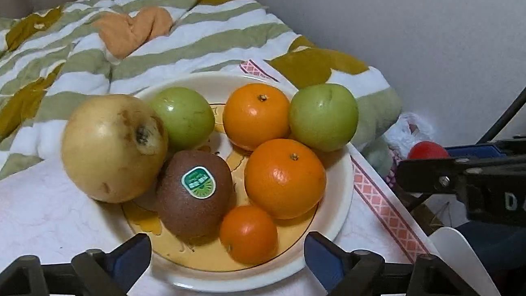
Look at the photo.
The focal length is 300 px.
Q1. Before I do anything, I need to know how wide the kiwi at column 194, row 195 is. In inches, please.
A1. About 1.9in, judging by the image.

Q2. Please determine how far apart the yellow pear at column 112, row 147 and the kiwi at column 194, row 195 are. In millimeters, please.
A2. They're about 58mm apart.

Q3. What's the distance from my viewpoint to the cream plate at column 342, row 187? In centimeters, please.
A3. 20.7cm from the camera.

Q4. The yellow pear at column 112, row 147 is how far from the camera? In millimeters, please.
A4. Around 162mm.

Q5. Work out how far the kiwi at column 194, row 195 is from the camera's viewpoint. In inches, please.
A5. Close to 7.3in.

